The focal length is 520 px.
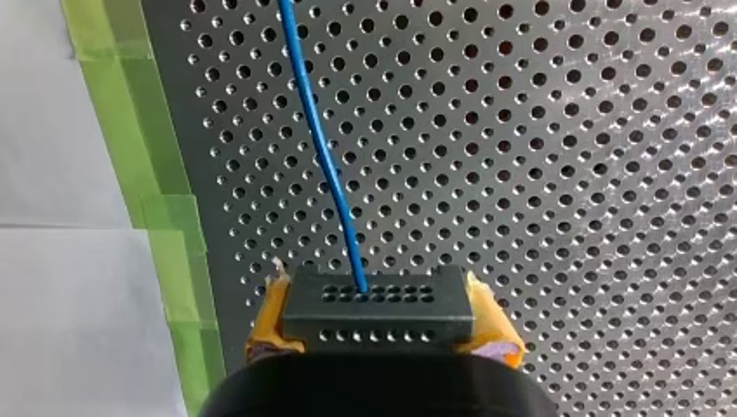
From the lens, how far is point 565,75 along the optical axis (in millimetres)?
314

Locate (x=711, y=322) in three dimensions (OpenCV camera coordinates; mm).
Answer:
(247, 72, 380)

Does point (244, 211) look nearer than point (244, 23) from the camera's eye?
No

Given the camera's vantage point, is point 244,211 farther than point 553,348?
No

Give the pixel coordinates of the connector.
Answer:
[378,311]

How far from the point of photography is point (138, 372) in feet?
1.468

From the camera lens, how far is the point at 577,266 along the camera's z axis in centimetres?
37.1

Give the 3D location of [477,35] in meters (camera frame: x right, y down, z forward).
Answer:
(0.063, -0.110, 0.309)

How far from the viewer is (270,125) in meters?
0.341

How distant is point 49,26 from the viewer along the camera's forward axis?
32.5 cm

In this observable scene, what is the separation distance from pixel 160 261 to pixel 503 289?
0.254 m

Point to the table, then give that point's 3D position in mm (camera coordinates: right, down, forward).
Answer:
(609, 131), at (148, -57, 327)

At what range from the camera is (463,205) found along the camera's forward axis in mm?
355

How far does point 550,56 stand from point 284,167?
0.180 m

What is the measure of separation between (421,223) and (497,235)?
54 millimetres

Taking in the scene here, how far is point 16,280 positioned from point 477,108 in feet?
1.238

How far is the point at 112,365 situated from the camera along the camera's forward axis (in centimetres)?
44.9

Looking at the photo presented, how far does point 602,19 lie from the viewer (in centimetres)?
30.0

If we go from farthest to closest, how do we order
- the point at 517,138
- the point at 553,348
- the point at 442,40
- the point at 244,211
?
the point at 553,348 > the point at 244,211 > the point at 517,138 > the point at 442,40
